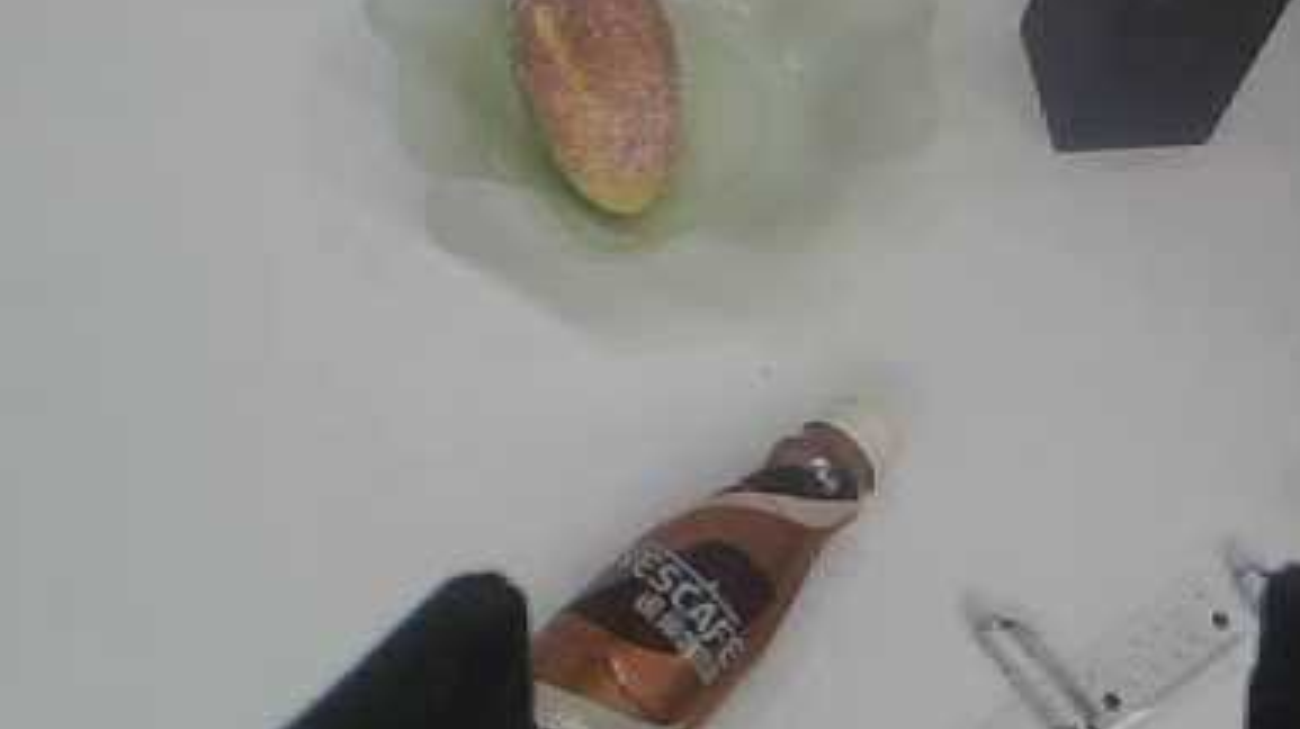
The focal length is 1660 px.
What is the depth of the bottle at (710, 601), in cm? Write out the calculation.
Real size ≈ 5.1 cm
Endpoints: (640, 539), (761, 647)
Apparent size = sqrt((761 - 640)^2 + (647 - 539)^2) = 162 px
Depth = focal length * real size / apparent size = 1660 * 5.1 / 162 = 52.3 cm
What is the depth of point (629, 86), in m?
0.616
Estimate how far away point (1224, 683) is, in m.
0.590
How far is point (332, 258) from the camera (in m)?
0.622
